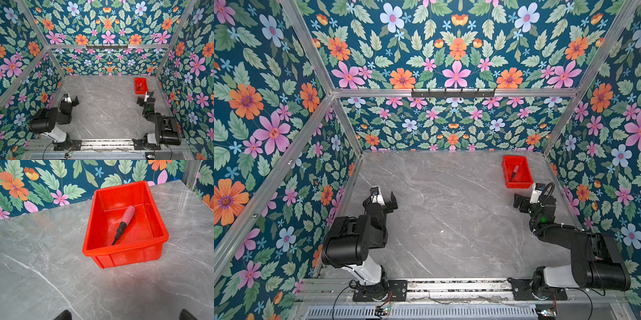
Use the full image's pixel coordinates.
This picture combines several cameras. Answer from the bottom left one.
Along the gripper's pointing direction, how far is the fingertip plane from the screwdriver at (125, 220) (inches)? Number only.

8

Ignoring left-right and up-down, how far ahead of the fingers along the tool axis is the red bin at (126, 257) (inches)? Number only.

4

